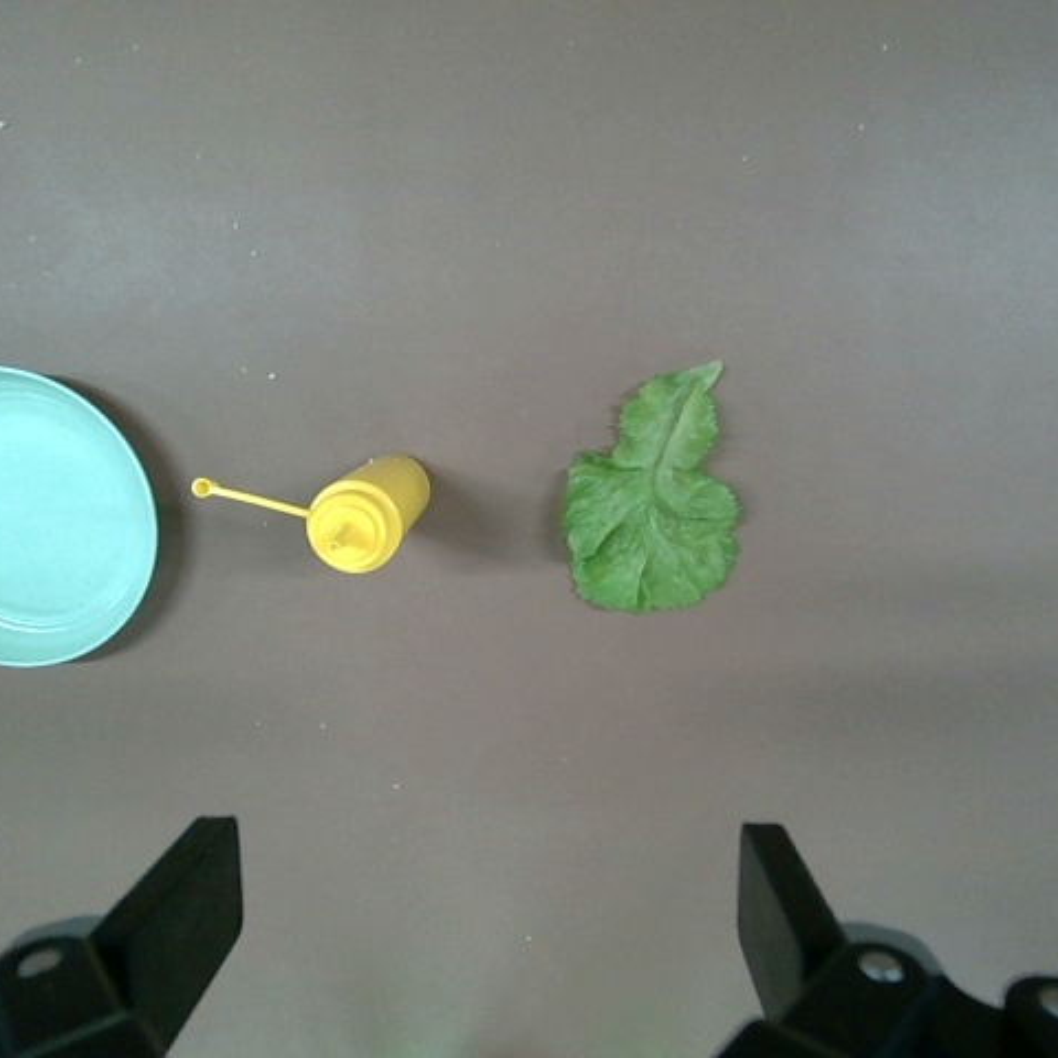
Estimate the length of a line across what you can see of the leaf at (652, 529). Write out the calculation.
Real size ~ 13.8 cm
Edges: (636, 398), (662, 606)
Apparent size = sqrt((662 - 636)**2 + (606 - 398)**2) = 210 px
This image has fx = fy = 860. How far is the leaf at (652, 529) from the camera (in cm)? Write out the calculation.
Depth = focal length * real size / apparent size = 860 * 13.8 / 210 = 56.5 cm
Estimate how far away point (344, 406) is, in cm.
55.5
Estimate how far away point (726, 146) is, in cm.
52.1
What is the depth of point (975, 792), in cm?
59.6
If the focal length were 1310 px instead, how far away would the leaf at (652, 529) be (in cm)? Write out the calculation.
Depth = focal length * real size / apparent size = 1310 * 13.8 / 210 = 86.1 cm
